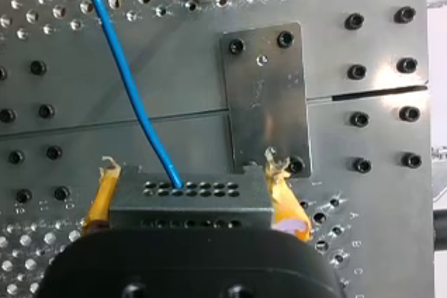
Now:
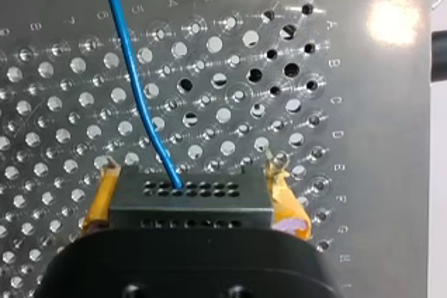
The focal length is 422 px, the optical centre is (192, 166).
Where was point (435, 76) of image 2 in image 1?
[441, 247]
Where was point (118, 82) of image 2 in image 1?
hidden
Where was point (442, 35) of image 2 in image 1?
[445, 215]
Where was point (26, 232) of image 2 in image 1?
out of view
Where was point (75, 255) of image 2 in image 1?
on the gripper
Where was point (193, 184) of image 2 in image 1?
on the gripper
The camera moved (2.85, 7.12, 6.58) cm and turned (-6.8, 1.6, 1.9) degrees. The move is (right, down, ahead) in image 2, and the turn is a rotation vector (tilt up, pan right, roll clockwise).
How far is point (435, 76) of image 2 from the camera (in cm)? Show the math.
Same point in image 1: (441, 247)
Lens distortion: small
Corrected for the turn = (441, 247) rotated by (6.8, -1.6, -1.9) degrees = (424, 187)
Disparity in y = 187 - 76 = 111 px
Pixels from centre = 187 - 166 = 21 px
Depth = (focal length × move down - pixels from centre × move ahead) / disparity = (422 × 7.12 - 21 × 6.58) / 111 = (3004.64 - 138.18) / 111 = 2866.46 / 111 = 25.8 cm
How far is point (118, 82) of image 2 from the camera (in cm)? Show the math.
Same point in image 1: hidden, so can't triangulate
Depth by eye ≈ 25.3 cm
